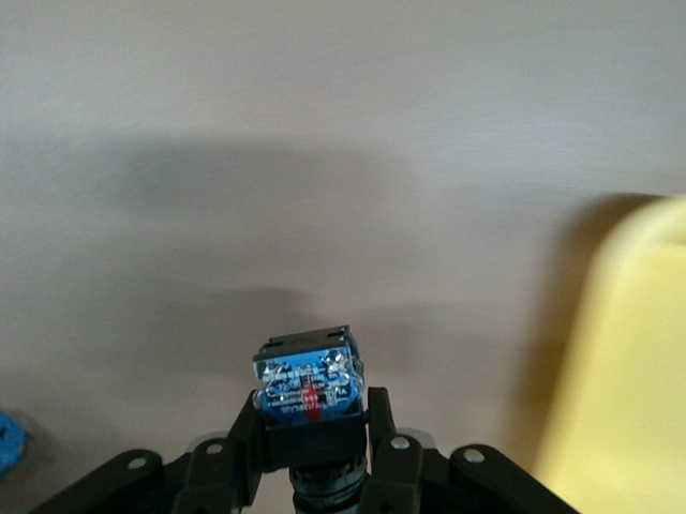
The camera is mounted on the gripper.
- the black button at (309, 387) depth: 13.5 centimeters.
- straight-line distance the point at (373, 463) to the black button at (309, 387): 3.2 centimeters.
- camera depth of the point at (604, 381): 21.3 centimeters.
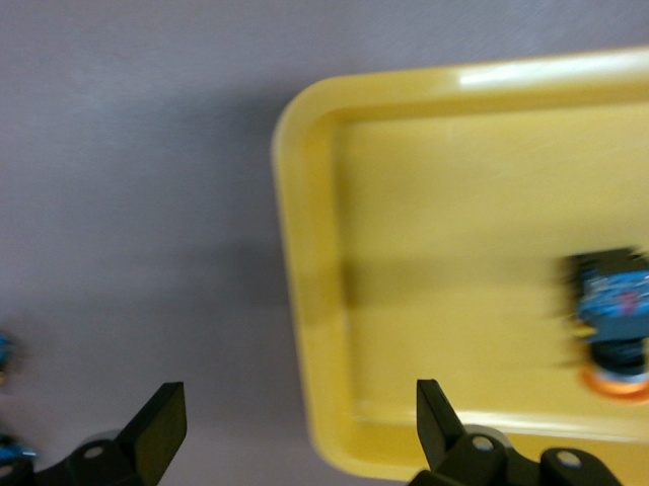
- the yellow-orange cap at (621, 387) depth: 21.3 centimeters.
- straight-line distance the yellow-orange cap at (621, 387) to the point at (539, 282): 6.8 centimeters.
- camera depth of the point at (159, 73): 22.5 centimeters.
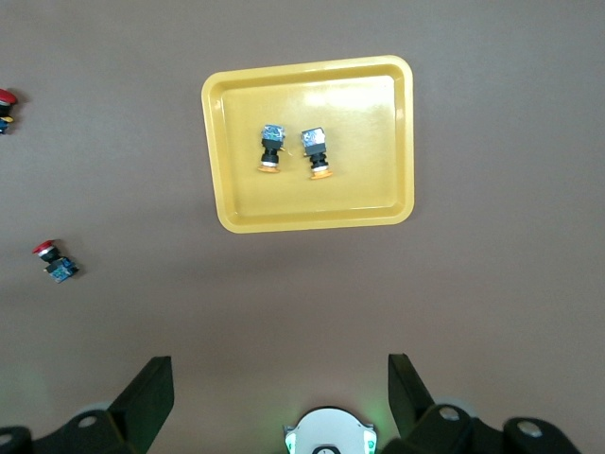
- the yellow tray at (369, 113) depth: 59.8 centimeters.
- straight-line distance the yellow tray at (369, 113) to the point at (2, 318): 84.8 centimeters.
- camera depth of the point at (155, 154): 64.6 centimeters.
